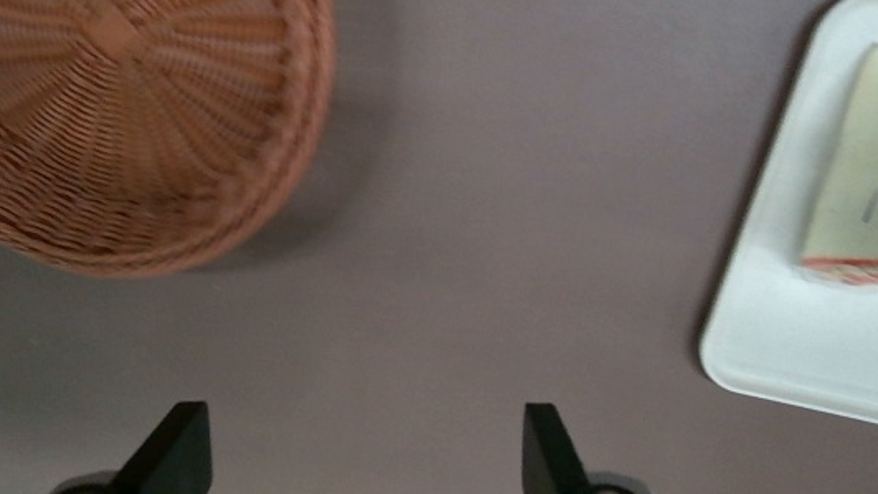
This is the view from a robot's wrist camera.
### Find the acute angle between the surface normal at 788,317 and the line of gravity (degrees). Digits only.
1

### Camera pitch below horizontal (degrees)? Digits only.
70

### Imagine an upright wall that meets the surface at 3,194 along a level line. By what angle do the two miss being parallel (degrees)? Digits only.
32

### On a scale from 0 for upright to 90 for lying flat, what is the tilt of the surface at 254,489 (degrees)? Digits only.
90

